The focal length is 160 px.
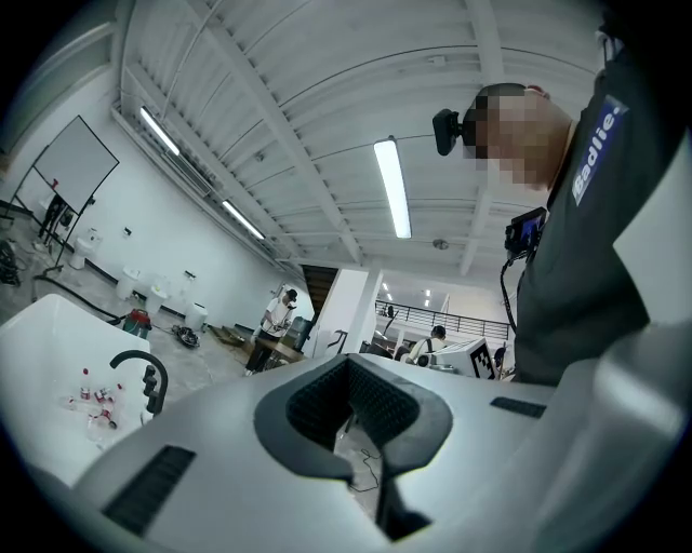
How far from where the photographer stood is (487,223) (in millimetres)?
1666

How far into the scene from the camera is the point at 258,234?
3.42 m

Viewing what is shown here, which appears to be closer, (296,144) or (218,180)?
(296,144)

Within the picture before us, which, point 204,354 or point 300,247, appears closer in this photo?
point 204,354

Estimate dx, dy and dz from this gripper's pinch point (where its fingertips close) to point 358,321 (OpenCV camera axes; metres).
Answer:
(0.195, 0.758, 2.749)

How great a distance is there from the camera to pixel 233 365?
2.46m

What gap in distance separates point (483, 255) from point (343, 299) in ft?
9.69

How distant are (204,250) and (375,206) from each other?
14.027 ft

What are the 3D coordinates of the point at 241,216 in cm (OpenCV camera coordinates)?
(-219.4, -124.7, 295.2)

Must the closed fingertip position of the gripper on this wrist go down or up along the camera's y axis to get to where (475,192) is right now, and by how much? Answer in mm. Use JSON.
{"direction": "up", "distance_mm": 984}

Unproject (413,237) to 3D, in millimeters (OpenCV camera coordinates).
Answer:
(1034, -611, 2403)

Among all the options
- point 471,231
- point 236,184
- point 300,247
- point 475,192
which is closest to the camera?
point 475,192

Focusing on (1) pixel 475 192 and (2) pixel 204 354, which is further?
(2) pixel 204 354

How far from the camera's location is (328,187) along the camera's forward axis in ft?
7.21

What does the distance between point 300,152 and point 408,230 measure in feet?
5.39

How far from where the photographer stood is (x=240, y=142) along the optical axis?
5.754 ft

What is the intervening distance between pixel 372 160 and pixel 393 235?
1.19 m

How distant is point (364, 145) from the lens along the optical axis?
4.849ft

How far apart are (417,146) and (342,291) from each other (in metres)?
3.12

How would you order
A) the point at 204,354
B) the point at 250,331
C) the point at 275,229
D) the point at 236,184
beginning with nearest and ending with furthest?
the point at 204,354
the point at 236,184
the point at 275,229
the point at 250,331

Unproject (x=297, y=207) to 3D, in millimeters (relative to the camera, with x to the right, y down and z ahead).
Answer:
(-915, -1275, 2843)

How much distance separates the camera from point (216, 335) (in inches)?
136.99

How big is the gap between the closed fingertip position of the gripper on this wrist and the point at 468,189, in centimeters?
213.7

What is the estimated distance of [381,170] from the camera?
136.0cm

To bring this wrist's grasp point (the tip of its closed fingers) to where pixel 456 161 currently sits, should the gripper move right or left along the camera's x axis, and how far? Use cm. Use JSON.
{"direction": "right", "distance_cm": 108.3}

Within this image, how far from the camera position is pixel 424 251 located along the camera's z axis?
266.6 centimetres

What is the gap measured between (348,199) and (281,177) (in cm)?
114.5
